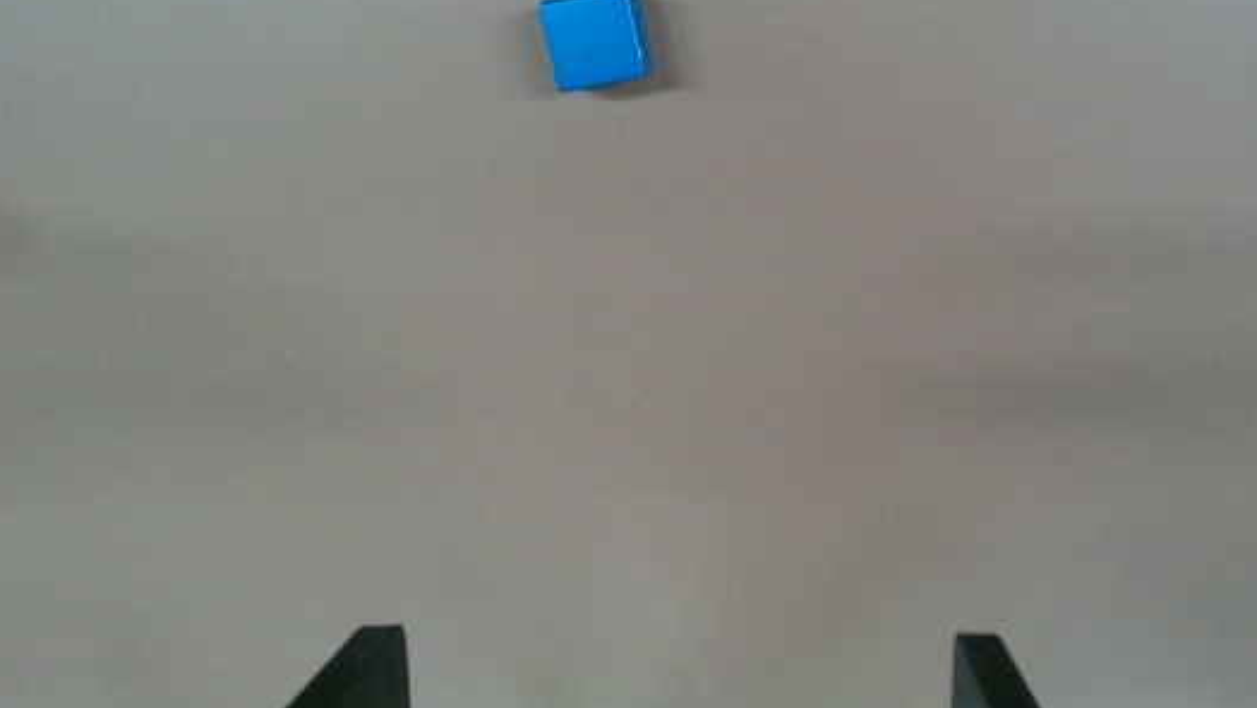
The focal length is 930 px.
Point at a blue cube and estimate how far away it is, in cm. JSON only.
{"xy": [593, 30], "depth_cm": 50.3}
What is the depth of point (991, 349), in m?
0.611
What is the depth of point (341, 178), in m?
0.571
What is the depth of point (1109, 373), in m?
0.617
